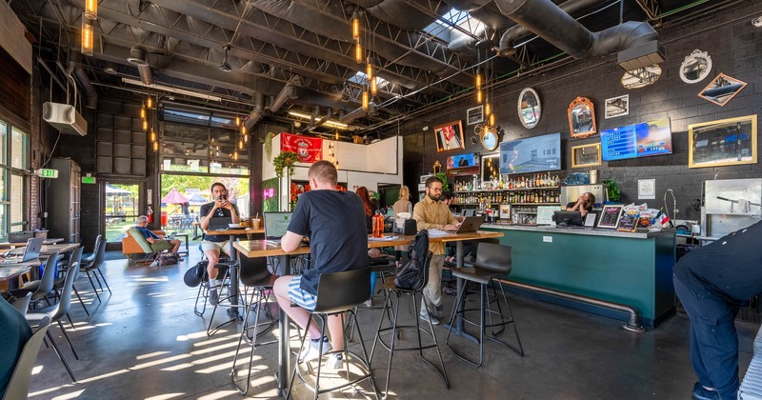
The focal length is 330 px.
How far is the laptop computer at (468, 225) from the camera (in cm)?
364.7
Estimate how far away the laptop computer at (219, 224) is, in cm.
459.4
